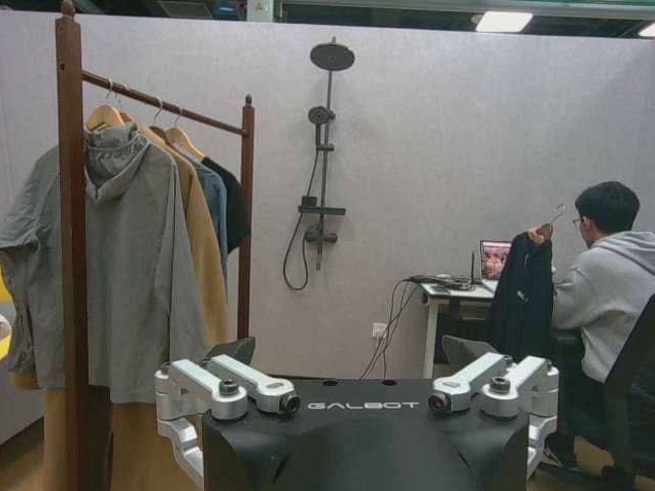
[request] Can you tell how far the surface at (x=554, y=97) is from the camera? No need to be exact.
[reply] 2.4 m
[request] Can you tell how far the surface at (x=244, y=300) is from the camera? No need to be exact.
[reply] 1.7 m
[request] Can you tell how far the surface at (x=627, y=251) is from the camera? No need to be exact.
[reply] 1.4 m
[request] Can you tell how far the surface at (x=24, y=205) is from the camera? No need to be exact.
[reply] 1.0 m
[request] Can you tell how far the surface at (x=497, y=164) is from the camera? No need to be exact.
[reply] 2.4 m
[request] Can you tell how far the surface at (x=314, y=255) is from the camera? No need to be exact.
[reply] 2.5 m
